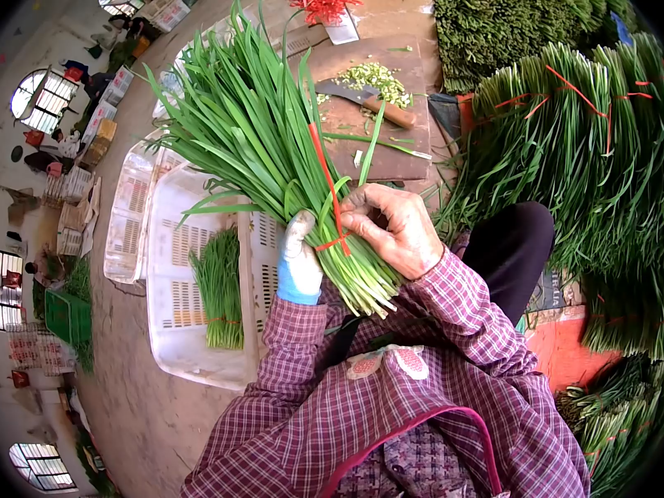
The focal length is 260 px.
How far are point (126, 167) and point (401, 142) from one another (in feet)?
4.387

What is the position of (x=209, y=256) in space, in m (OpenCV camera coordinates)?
(-0.489, 0.031, 0.934)

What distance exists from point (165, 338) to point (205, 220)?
20.55 inches

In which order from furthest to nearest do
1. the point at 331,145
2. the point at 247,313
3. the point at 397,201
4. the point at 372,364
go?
1. the point at 247,313
2. the point at 331,145
3. the point at 372,364
4. the point at 397,201

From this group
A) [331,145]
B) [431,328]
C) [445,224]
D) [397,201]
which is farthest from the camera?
[445,224]

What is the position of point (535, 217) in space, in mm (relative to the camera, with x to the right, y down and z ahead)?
(302, -44, 285)

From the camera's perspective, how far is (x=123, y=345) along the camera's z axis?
50.92 inches

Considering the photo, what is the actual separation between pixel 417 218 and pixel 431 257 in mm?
40

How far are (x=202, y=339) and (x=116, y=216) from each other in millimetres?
806

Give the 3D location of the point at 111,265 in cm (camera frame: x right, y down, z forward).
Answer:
(-110.3, 9.2, 91.8)

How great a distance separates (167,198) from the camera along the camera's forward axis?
0.803m

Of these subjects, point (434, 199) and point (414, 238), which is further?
point (434, 199)

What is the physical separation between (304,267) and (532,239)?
1.095 ft

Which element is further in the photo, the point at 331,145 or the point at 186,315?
the point at 186,315

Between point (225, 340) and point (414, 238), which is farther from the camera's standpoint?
point (225, 340)

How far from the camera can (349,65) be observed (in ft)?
1.619

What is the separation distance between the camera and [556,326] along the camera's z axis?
0.548 metres

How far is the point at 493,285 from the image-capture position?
328 millimetres

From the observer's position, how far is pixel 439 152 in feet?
2.500

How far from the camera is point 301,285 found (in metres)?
0.323

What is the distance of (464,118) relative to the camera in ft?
2.394

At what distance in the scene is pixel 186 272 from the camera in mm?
861

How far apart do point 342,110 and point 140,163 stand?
120.7cm
